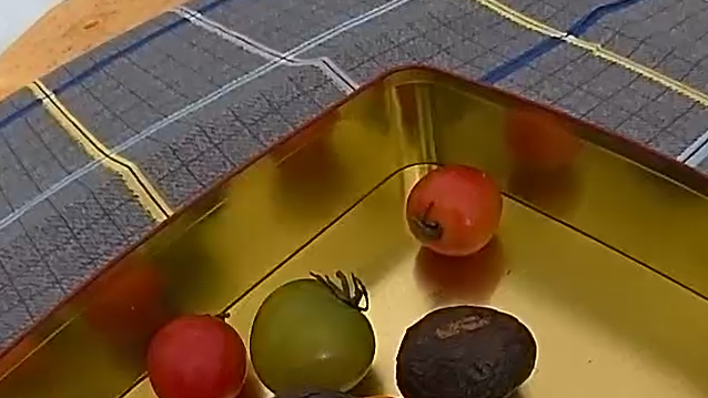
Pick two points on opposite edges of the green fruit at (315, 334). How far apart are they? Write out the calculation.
Physical span ~ 3.6 cm
Edges: (250, 342), (372, 328)
Apparent span = sqrt((372 - 250)**2 + (342 - 328)**2) = 123 px
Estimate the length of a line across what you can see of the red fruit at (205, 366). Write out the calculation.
Physical span ~ 3.0 cm
Edges: (147, 366), (245, 366)
Apparent span = 245 - 147 = 98 px
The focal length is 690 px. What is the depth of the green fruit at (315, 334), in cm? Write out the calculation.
Depth = focal length * physical span / apparent span = 690 * 3.6 / 123 = 20.2 cm
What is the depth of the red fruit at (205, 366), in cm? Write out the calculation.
Depth = focal length * physical span / apparent span = 690 * 3.0 / 98 = 21.1 cm
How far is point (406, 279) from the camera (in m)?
0.235
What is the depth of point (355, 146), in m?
0.244
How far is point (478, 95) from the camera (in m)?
0.223
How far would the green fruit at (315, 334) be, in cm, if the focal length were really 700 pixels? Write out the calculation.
Depth = focal length * physical span / apparent span = 700 * 3.6 / 123 = 20.5 cm
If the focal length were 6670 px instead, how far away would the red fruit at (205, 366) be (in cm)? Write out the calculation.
Depth = focal length * physical span / apparent span = 6670 * 3.0 / 98 = 204.2 cm
